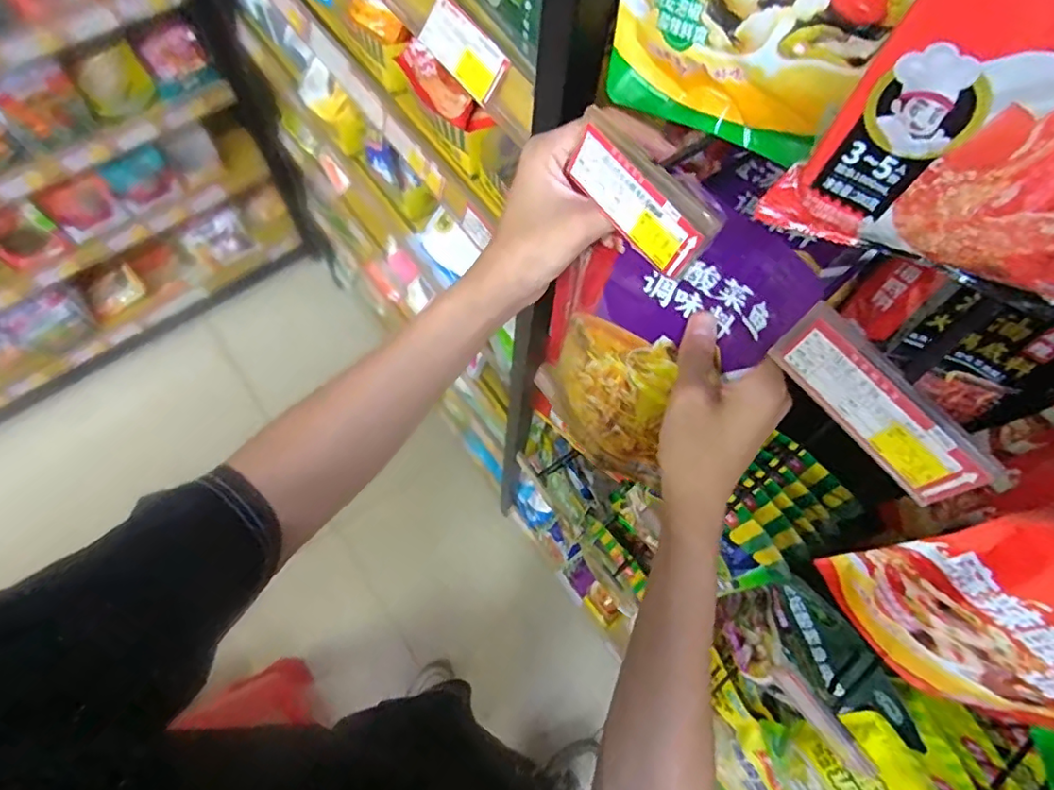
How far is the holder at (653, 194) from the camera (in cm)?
31.7
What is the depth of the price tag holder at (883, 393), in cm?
26.3
